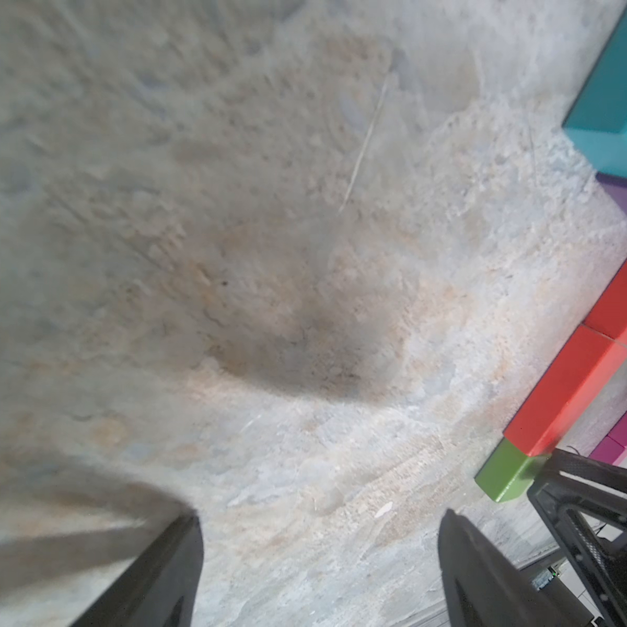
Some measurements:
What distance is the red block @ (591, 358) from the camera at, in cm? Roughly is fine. Approximately 15 cm
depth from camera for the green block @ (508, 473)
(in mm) Approximately 171 mm
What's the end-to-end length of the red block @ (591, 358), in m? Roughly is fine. Approximately 0.06 m
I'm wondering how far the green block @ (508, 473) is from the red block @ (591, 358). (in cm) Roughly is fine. Approximately 6 cm
